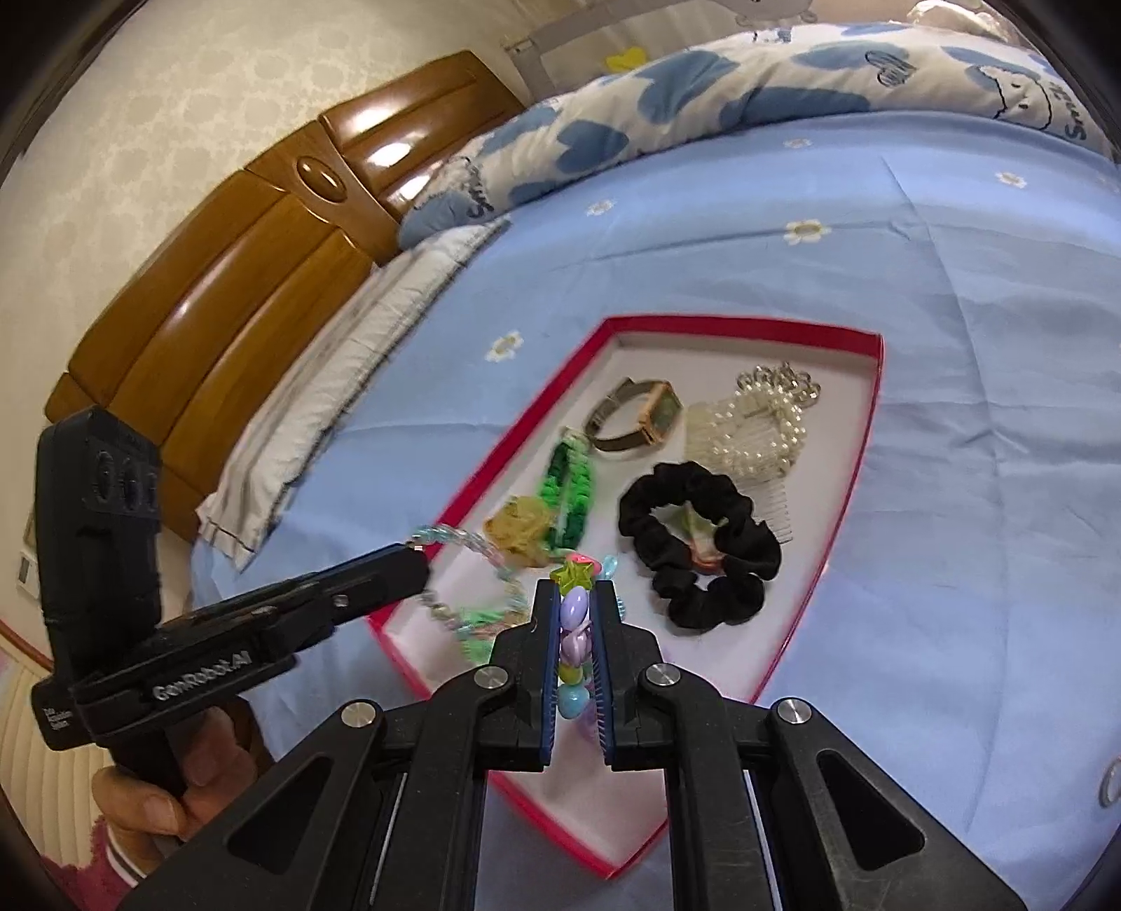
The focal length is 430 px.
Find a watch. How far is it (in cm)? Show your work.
Pixel: (659, 413)
Edge pixels: (601, 450), (670, 385)
Size in the image = √((670 - 601)² + (450 - 385)²) = 95 px
Real size ≈ 5.8 cm
Depth = focal length × real size / size in the image = 430 × 5.8 / 95 = 26.3 cm
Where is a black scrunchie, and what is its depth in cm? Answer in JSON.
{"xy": [749, 545], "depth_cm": 16.2}
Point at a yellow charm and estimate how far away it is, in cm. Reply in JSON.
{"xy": [574, 574], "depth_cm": 13.7}
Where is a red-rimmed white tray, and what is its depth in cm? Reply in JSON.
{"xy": [604, 814], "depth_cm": 14.2}
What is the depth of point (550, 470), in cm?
27.1
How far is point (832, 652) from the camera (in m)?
0.14
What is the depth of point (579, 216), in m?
0.57
